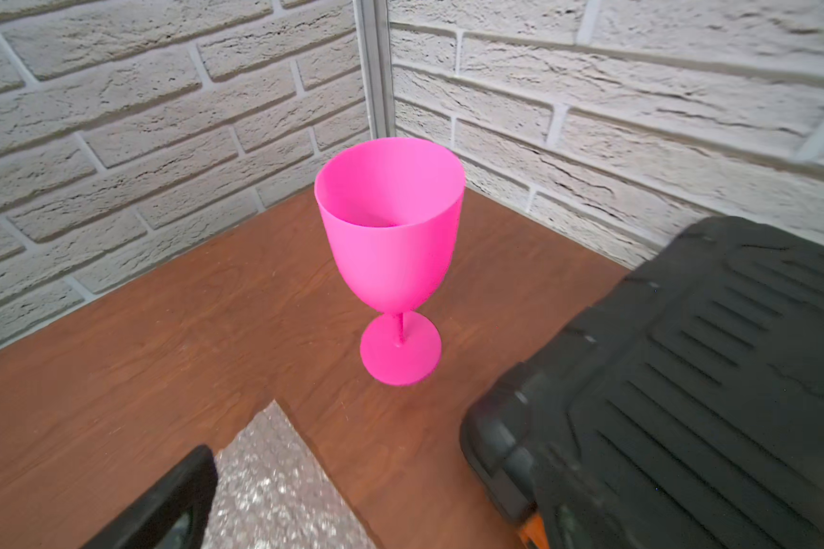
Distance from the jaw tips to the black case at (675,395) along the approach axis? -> 0.061 metres
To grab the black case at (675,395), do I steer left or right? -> Right
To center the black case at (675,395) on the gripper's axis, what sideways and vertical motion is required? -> Right: 0.153 metres, then down: 0.035 metres
